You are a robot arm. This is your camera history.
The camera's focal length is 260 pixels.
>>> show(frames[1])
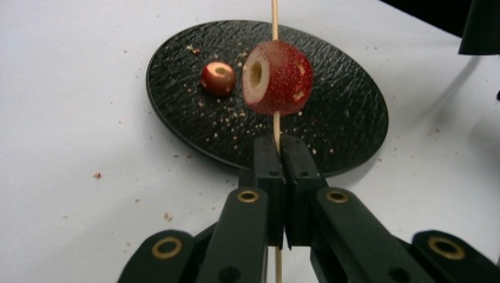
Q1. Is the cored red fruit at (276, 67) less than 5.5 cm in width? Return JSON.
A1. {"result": true}

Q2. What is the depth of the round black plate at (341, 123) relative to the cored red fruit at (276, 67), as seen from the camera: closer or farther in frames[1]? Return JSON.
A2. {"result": "farther"}

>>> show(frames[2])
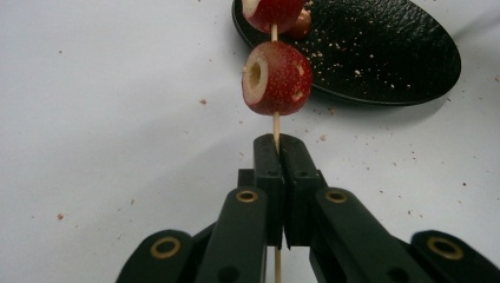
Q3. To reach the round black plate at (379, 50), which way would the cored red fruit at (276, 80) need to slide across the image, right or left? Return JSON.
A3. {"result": "right"}

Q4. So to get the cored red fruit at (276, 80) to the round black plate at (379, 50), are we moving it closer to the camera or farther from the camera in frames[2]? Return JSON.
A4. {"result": "farther"}

